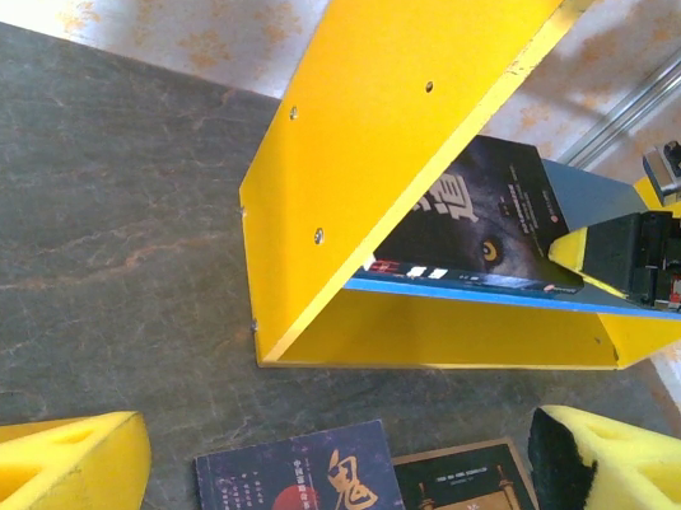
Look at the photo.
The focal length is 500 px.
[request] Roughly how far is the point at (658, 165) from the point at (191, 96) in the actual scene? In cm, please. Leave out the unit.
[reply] 48
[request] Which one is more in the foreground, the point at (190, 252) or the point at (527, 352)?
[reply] point at (190, 252)
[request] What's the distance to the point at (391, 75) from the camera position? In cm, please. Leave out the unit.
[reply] 29
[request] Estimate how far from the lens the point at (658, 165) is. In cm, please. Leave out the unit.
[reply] 38
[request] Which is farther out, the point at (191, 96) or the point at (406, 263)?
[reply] point at (191, 96)
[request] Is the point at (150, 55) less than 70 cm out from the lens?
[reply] Yes
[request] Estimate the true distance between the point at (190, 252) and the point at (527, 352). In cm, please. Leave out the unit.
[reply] 39
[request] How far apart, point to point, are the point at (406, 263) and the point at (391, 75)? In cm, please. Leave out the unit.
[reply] 12
